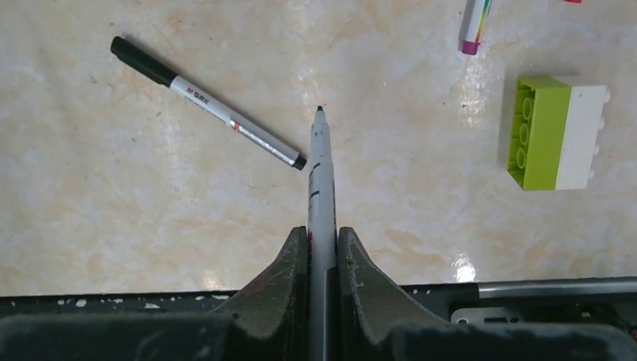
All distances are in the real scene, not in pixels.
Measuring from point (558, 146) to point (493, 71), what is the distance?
60 millimetres

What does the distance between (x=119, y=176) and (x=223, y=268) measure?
0.105 metres

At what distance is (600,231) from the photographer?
285 mm

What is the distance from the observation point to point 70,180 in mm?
312

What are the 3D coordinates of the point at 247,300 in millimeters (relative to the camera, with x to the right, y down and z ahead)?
(-13, 23, 79)

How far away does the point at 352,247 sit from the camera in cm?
11.2

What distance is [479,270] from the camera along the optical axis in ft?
1.015

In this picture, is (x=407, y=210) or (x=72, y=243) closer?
(x=407, y=210)

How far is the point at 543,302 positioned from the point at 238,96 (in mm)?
274

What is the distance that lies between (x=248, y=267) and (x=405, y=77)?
0.190 meters

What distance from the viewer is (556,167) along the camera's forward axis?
0.774 ft

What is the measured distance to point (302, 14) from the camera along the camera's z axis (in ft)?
0.806

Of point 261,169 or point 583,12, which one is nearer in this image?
point 583,12

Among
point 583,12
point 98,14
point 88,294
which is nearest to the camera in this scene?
point 583,12

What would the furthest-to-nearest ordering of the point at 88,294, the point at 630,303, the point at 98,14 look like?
the point at 88,294, the point at 630,303, the point at 98,14

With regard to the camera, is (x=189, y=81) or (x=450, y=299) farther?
(x=450, y=299)

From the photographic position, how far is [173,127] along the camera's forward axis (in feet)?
0.934

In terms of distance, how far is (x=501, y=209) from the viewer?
0.285 m

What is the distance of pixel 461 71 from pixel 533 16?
5.0 cm

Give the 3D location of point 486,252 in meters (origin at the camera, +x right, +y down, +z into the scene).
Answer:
(0.127, 0.054, 0.302)

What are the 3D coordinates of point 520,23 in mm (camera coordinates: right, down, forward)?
(120, -93, 234)

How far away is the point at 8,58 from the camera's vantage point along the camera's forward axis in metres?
0.276

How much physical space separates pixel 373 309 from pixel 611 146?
265mm
